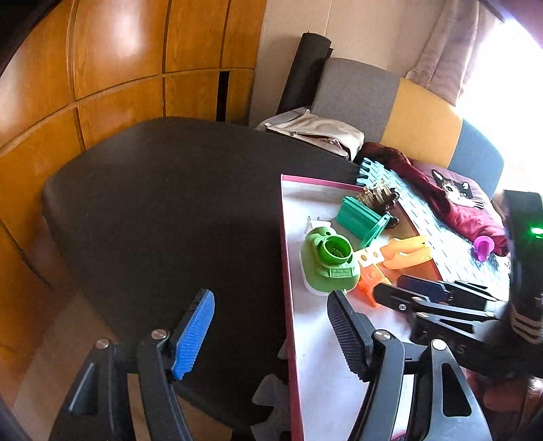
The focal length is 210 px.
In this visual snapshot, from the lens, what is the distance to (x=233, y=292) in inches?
7.32

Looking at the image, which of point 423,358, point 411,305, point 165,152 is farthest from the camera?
point 165,152

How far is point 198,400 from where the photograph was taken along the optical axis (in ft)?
0.373

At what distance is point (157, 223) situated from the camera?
23.4 cm

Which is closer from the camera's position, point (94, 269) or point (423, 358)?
point (423, 358)

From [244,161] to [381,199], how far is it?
0.817 ft

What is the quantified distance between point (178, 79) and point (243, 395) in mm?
1006

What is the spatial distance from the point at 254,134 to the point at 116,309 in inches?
18.94

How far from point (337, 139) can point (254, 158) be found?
0.296 m

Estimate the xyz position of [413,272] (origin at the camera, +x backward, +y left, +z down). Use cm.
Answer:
(-21.3, -18.0, 4.4)

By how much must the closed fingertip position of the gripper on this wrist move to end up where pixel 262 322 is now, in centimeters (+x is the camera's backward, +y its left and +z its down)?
(-3.8, 0.6, 3.9)

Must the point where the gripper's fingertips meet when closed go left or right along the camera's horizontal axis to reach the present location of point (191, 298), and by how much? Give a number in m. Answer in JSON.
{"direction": "left", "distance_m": 0.071}

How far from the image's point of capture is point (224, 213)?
0.850 feet

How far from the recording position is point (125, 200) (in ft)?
0.850

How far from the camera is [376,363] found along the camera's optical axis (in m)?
0.061

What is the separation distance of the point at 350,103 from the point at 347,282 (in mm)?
974

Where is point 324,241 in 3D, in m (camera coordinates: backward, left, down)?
(-0.173, -0.046, 0.004)

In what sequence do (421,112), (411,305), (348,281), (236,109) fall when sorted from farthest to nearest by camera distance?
(236,109) > (421,112) > (348,281) > (411,305)

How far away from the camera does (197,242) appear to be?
22.2 cm

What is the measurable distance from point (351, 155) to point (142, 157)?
1.764ft

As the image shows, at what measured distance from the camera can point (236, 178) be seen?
32.2 cm

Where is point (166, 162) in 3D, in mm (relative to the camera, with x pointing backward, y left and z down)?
(-345, 196, -142)

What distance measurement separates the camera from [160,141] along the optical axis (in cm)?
42.0

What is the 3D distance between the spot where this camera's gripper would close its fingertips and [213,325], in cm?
6.9

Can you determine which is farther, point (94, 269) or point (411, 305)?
point (94, 269)

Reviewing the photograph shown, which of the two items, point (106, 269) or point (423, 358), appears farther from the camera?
point (106, 269)

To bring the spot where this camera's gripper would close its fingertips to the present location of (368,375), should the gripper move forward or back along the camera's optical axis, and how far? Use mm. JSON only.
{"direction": "back", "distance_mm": 71}
